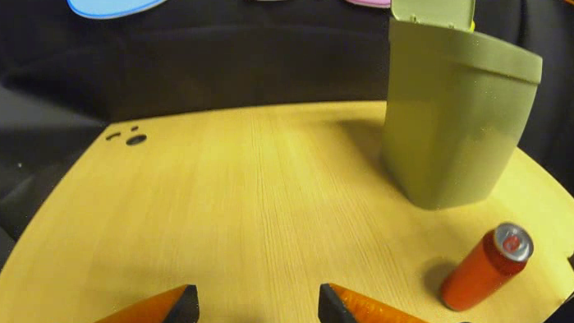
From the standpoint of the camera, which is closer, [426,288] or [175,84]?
[426,288]

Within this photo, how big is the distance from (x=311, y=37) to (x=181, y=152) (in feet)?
1.312

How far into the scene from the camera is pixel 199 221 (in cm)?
33.5

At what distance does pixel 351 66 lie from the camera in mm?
589

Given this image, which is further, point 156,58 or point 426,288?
point 156,58

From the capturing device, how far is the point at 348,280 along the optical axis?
0.851 ft

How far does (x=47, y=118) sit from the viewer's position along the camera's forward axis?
45.9 cm

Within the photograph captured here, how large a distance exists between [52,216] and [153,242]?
0.759 ft

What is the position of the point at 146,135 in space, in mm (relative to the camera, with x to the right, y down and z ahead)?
(-333, -75, 562)

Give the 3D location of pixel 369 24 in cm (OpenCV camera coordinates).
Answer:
(20.0, -35.7, 50.9)

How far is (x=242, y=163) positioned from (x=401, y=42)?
35.1 centimetres

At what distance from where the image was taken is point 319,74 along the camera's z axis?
23.61 inches

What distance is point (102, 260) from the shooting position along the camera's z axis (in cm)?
25.7

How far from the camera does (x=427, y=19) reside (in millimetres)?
343

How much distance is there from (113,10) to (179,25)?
0.151 m

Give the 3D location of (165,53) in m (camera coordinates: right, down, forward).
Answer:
(-0.252, -0.268, 0.478)

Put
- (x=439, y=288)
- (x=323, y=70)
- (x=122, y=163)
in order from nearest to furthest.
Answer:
(x=439, y=288)
(x=122, y=163)
(x=323, y=70)

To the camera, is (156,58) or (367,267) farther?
(156,58)

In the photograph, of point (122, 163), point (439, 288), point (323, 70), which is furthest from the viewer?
point (323, 70)

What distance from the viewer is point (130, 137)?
1.820 feet

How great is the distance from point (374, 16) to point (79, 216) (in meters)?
0.753

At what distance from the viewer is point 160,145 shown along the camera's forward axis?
1.696 ft

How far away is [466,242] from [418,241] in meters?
0.085
